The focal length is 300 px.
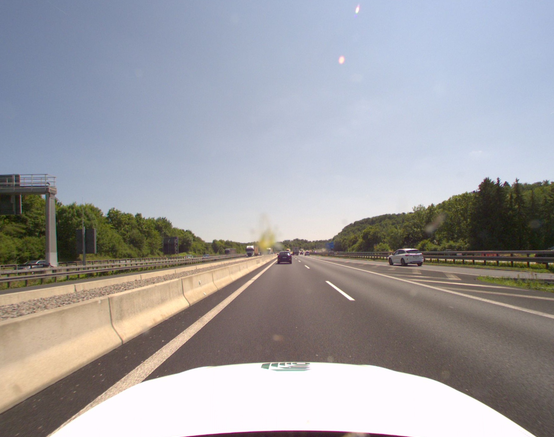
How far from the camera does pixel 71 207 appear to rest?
2179 inches

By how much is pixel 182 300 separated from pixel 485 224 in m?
86.3

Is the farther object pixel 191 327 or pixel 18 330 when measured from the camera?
pixel 191 327

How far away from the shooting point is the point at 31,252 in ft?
151

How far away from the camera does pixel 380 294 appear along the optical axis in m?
9.81

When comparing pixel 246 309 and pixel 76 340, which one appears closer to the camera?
pixel 76 340

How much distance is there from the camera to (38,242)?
4798 centimetres

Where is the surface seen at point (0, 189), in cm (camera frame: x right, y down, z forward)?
(-2303, -230, 2576)

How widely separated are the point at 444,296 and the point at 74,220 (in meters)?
60.9

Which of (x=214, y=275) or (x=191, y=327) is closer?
(x=191, y=327)

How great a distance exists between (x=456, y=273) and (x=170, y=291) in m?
17.2

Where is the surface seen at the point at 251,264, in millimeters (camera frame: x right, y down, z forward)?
(-2110, 3883, 24889)

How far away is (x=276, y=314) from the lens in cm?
700

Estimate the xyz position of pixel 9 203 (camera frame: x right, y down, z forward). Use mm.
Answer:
(-23369, -1201, 26849)

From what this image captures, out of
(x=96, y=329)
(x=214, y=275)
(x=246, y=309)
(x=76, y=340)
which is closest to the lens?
(x=76, y=340)

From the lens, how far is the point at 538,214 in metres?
68.1

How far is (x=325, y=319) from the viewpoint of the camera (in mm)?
6345

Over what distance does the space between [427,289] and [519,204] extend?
8069 cm

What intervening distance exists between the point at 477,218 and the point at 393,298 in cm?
8449

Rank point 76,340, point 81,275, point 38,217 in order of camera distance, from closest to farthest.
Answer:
point 76,340 → point 81,275 → point 38,217

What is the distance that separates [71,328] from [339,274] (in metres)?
16.6

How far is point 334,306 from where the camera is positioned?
7.78 metres

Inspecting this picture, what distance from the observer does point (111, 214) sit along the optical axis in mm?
79905
